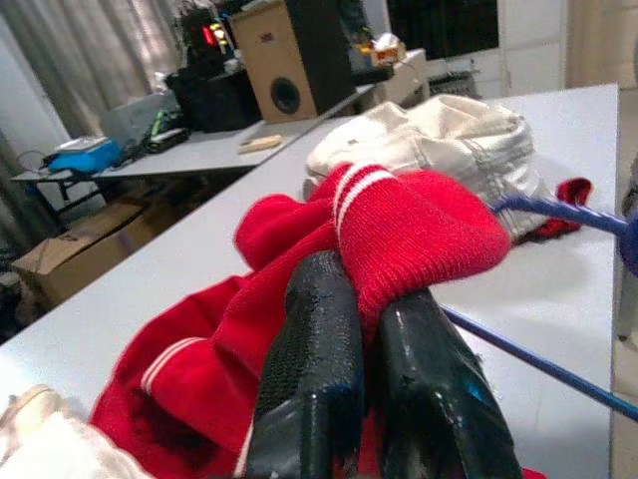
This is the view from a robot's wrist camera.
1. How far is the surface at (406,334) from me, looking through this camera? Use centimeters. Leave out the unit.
6.1
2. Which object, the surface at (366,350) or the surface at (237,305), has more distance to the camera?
surface at (237,305)
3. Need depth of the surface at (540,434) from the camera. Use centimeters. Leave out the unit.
27.2
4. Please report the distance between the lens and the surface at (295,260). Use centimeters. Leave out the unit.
11.2
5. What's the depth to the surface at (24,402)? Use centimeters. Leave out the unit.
36.8
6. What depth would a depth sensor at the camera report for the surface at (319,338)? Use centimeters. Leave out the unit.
6.2
